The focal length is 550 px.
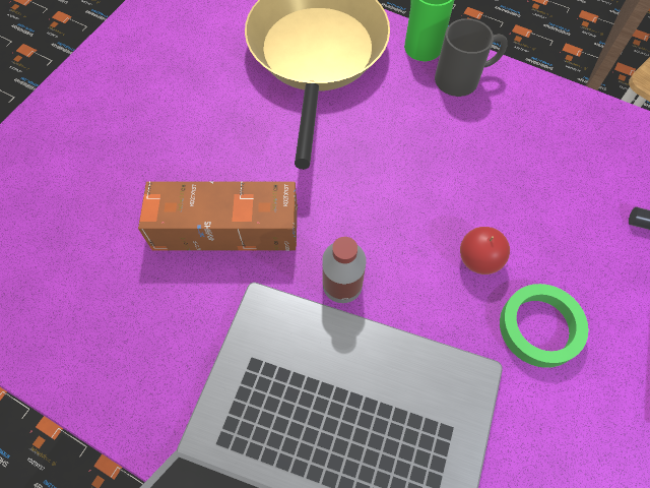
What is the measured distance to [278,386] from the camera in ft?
2.26

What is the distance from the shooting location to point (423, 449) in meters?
0.66

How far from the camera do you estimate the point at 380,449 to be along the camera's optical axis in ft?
2.15

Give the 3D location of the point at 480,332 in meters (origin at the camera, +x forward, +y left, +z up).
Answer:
(0.733, -0.206, -0.117)

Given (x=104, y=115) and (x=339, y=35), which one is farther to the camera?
(x=339, y=35)

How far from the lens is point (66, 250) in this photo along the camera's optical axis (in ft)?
2.58

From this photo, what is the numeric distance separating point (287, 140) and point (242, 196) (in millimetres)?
167

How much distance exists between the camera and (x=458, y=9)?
7.643ft

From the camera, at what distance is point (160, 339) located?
730 mm

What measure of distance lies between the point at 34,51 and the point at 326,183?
1.95 meters

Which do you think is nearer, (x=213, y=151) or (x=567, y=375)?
(x=567, y=375)

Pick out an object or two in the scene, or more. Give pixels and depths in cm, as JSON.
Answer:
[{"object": "bottle", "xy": [343, 270], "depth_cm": 67.2}, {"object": "pan", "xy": [316, 49], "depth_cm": 95.1}, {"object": "mug", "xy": [463, 65], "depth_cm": 84.8}]

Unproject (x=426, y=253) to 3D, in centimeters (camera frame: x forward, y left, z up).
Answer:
(78.4, -14.3, -1.4)

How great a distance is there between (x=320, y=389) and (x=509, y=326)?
254 mm

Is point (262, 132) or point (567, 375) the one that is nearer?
point (567, 375)

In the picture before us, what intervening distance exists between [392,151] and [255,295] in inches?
12.30

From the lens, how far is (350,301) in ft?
2.47

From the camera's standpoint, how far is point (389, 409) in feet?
2.22
